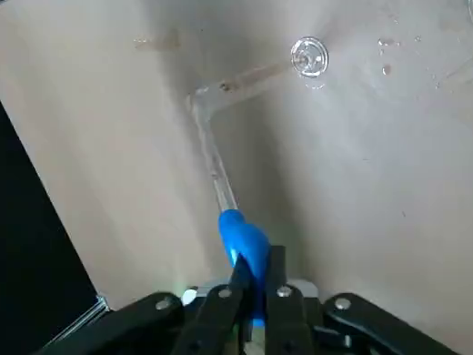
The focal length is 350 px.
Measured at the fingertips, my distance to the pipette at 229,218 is one inch.
